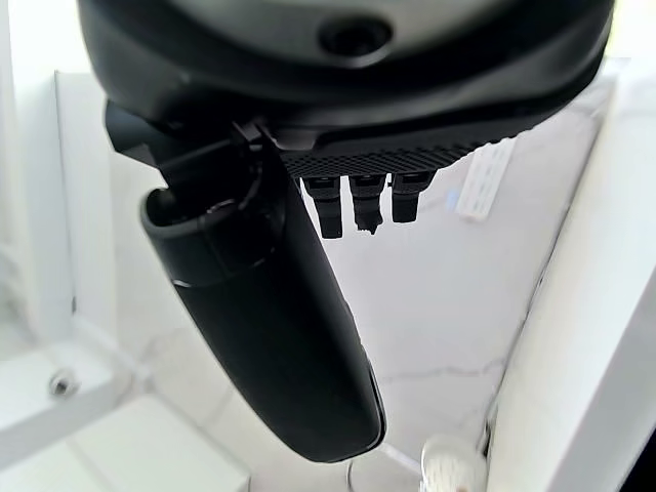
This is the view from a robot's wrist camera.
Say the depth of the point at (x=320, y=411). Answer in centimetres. 7.0 centimetres
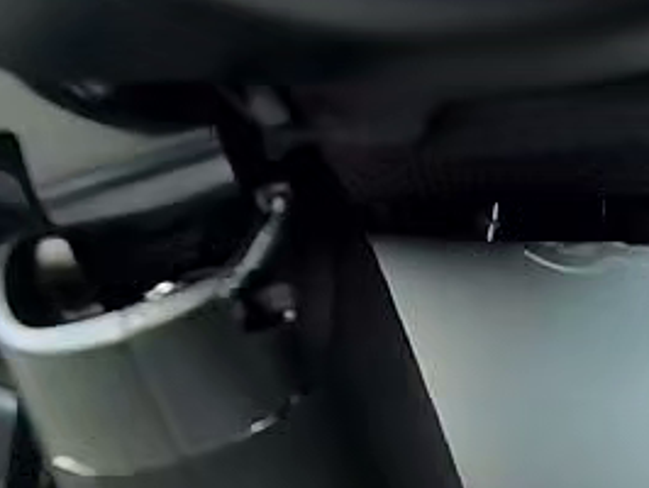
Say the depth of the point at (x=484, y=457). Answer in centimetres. 9.0 centimetres
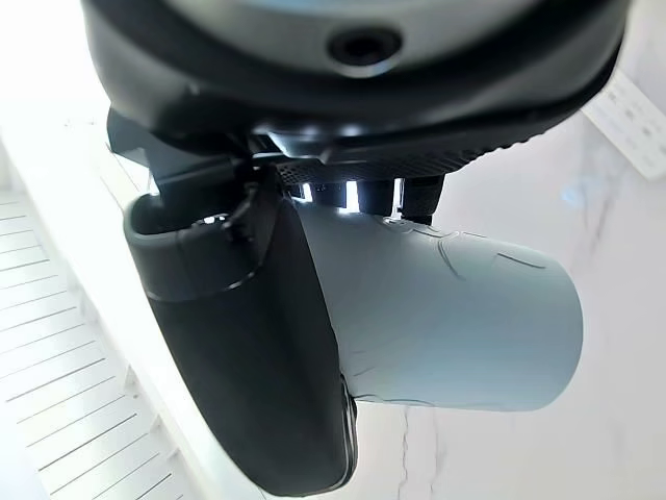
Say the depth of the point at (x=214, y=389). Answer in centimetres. 6.7 centimetres
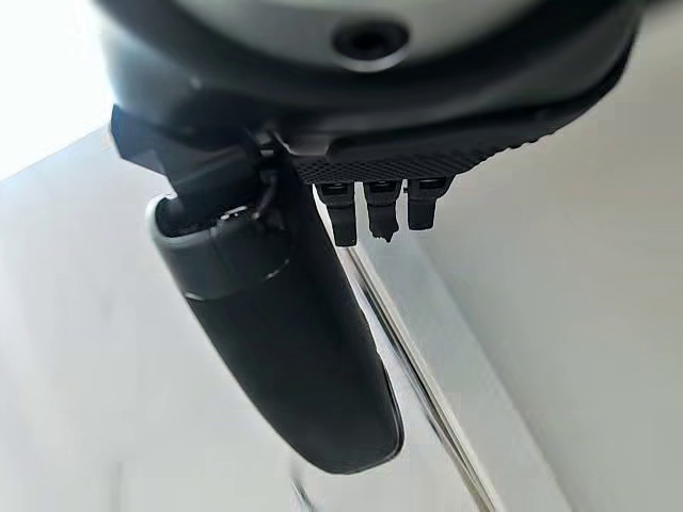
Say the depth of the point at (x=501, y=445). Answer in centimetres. 23.7 centimetres
